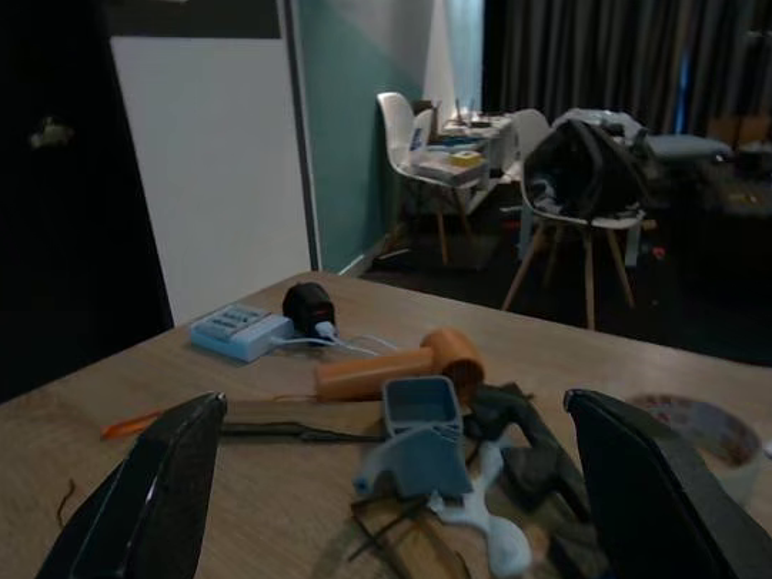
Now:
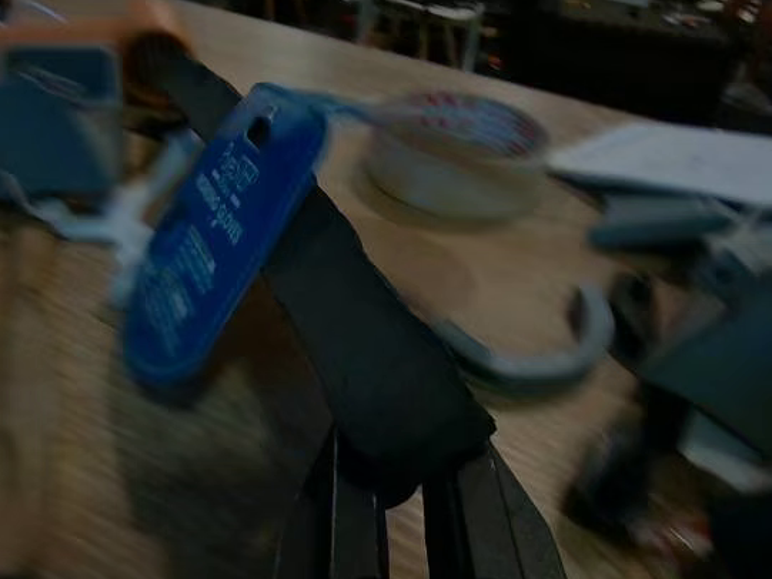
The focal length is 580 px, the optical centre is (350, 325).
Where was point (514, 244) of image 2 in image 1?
hidden
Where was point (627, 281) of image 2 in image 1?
out of view
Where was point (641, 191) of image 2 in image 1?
out of view
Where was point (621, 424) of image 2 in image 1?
out of view
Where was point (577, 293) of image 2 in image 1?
out of view
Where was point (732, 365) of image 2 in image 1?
out of view
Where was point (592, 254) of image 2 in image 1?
out of view
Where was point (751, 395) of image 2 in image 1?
out of view
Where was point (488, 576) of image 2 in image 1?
on the gripper
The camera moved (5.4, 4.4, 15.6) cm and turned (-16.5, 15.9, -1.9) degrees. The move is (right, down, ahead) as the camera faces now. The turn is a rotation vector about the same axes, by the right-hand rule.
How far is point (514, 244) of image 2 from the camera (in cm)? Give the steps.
In image 1: hidden, so can't triangulate
Estimated depth ≈ 23.2 cm
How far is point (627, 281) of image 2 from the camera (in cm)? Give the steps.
In image 1: out of view, so can't triangulate
Estimated depth ≈ 20.1 cm
